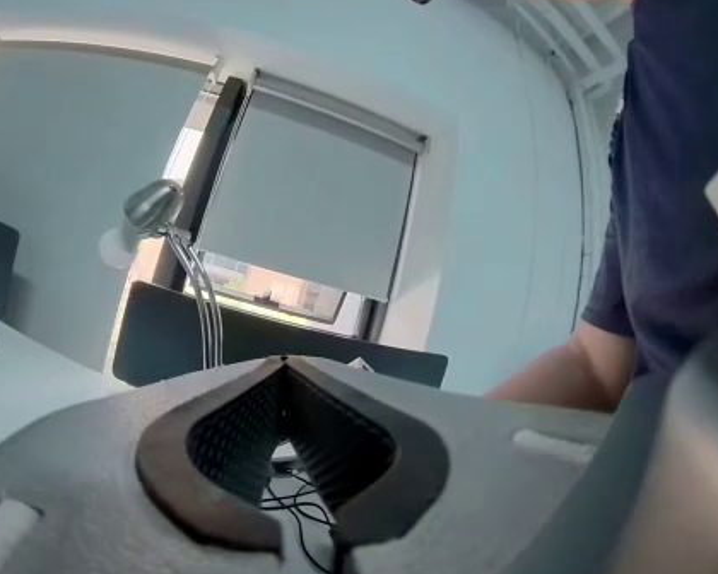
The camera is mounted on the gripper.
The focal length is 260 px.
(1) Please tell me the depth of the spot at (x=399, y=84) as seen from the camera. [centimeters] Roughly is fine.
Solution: 70 cm
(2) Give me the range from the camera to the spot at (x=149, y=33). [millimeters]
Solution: 406 mm
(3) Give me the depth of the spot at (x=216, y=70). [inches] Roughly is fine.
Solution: 24 in
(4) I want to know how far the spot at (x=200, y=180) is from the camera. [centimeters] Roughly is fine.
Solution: 69 cm
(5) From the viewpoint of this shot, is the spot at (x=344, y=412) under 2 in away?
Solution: Nope
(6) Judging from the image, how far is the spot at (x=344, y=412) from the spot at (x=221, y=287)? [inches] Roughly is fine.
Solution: 43 in
